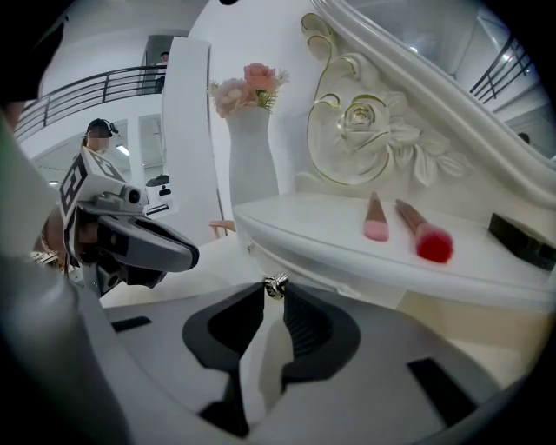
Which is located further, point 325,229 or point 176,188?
point 176,188

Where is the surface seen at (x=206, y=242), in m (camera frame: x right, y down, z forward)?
(-0.441, 0.141, 0.770)

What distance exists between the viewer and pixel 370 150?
4.85 inches

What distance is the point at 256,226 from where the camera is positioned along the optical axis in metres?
0.111

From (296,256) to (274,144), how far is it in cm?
33.7

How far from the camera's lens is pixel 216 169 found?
0.703 m

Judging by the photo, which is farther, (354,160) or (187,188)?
(187,188)

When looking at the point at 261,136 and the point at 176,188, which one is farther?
the point at 176,188

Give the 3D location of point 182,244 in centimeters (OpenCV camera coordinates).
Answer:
(-9.3, 2.4, 11.4)

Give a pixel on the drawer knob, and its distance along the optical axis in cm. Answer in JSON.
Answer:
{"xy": [276, 285], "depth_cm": 10.4}

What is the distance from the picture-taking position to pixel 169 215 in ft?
1.982

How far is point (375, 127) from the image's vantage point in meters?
0.102

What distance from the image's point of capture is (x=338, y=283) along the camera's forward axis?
0.243 ft

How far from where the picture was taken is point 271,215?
12.4 cm

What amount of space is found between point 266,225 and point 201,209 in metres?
0.754

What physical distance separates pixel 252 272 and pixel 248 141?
20.2 cm

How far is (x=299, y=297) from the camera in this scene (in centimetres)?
7.9

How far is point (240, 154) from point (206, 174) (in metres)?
0.625
